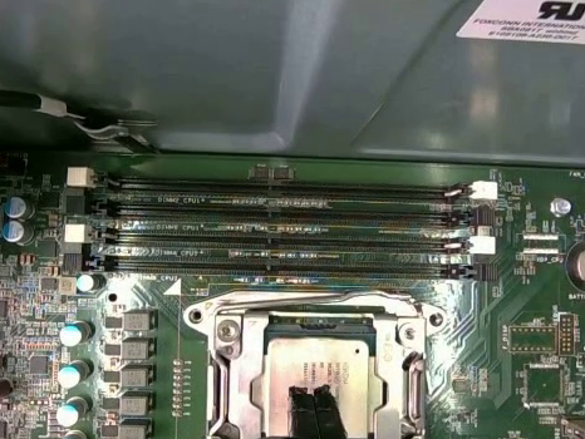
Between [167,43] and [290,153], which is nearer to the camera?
[167,43]

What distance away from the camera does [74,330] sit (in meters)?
0.181

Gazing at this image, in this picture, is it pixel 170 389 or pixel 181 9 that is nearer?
pixel 181 9

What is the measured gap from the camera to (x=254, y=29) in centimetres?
10.7

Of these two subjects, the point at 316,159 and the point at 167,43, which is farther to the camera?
the point at 316,159

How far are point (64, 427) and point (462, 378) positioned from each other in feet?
0.516

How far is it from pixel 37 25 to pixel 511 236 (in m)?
0.182

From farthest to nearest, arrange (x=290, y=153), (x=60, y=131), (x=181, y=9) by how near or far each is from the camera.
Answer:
1. (x=290, y=153)
2. (x=60, y=131)
3. (x=181, y=9)

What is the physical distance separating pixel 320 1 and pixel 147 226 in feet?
0.411

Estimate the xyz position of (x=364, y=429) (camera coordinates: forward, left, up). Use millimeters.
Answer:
(186, -27, -80)

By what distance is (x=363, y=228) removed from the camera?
198 mm

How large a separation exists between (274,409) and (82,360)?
0.251ft

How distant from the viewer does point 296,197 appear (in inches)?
7.81

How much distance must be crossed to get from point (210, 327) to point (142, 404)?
3.7 centimetres

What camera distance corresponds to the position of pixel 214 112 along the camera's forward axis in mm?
164

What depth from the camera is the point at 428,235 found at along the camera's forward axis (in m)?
0.199

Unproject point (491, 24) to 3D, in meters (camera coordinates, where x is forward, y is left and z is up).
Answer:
(0.096, -0.038, 0.037)

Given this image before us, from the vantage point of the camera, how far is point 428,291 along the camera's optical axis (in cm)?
20.0

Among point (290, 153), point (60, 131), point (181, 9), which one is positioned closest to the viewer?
point (181, 9)

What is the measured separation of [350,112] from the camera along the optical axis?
15.2cm

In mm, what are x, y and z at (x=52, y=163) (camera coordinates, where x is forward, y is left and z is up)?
(195, 95, 22)

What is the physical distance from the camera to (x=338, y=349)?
0.187 metres
